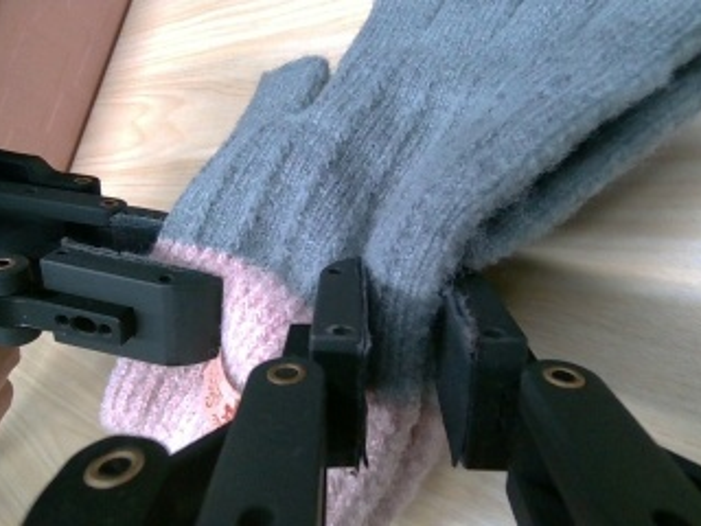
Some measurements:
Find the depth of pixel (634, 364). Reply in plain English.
It's 0.11 metres away.
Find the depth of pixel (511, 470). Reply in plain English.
It's 0.07 metres away.
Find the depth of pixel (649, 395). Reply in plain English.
It's 0.10 metres away.
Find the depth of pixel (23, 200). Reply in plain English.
It's 0.14 metres away.
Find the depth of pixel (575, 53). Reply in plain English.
It's 0.08 metres away.
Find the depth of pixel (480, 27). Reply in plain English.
It's 0.10 metres away.
